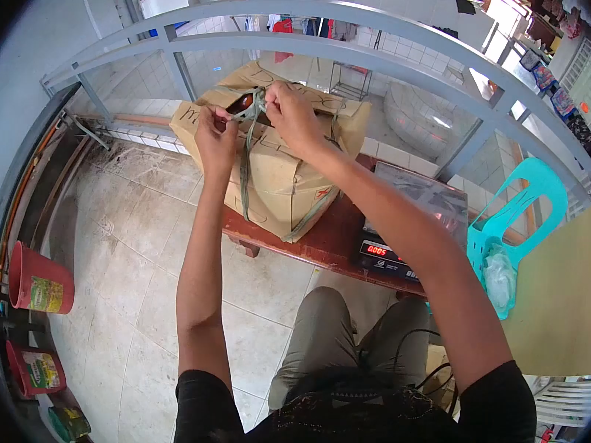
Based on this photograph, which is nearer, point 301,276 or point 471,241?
point 471,241

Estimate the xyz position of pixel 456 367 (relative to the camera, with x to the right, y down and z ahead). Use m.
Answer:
(0.171, 0.159, 0.160)

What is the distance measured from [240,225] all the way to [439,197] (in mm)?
623

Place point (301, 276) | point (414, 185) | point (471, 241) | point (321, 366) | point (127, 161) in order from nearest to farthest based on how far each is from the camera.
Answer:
point (321, 366) < point (414, 185) < point (471, 241) < point (301, 276) < point (127, 161)

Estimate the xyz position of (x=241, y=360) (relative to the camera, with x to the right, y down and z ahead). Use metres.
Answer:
(-0.260, 0.654, 0.901)

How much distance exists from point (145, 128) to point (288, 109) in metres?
1.561

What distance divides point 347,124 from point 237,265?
0.851 m

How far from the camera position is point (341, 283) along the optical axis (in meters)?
1.033

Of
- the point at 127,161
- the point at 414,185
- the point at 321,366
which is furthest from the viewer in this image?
the point at 127,161

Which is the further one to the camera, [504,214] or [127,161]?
[127,161]

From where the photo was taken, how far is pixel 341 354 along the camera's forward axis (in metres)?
0.473

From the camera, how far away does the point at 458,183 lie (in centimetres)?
112.8

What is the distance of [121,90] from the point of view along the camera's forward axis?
1634 millimetres

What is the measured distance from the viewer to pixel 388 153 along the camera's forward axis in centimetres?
117.6

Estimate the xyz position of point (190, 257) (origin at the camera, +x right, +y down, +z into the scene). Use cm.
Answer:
(-15.2, 5.2, 30.2)

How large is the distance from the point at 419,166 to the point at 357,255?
2.836ft

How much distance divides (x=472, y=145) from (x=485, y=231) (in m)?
1.527

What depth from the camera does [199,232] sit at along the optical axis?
307 millimetres

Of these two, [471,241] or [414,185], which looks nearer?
[414,185]

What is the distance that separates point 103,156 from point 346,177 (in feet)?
7.163

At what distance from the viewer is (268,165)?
0.381 meters

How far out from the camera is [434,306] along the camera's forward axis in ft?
0.712

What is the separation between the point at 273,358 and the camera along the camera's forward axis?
91.7cm
